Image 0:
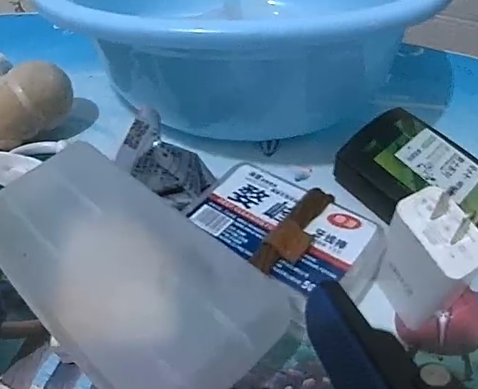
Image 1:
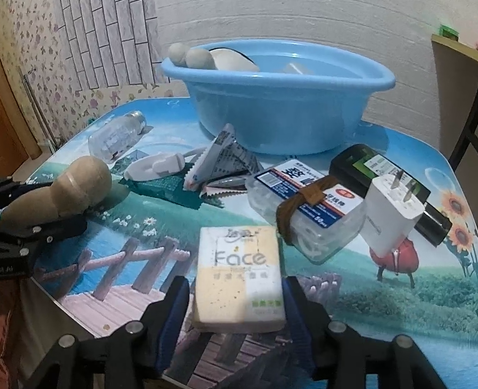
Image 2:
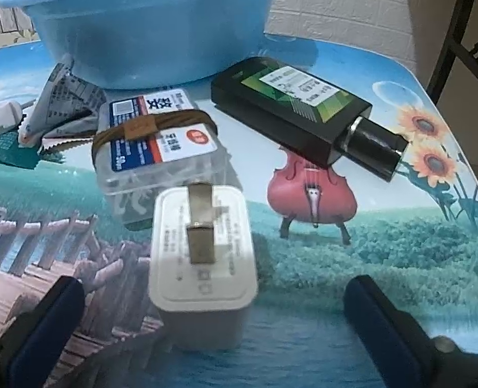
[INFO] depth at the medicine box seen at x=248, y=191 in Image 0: 19 cm
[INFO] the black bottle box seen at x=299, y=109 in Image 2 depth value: 17 cm
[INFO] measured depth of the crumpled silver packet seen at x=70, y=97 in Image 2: 15 cm
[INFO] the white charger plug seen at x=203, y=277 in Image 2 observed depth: 8 cm
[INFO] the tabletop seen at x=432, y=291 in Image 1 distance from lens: 12 cm
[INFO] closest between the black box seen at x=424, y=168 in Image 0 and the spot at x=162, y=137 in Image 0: the black box seen at x=424, y=168 in Image 0
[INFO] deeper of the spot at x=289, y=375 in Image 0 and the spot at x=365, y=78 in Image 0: the spot at x=365, y=78 in Image 0
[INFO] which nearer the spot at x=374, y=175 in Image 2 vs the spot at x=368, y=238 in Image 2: the spot at x=368, y=238 in Image 2
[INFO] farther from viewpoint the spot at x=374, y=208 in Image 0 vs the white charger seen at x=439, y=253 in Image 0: the spot at x=374, y=208 in Image 0
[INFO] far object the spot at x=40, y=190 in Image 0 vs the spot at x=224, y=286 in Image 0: the spot at x=40, y=190 in Image 0
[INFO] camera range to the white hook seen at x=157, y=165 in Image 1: 19 cm
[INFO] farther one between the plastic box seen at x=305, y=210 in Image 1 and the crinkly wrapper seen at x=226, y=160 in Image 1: the crinkly wrapper
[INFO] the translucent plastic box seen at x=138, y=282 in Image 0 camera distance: 13 cm
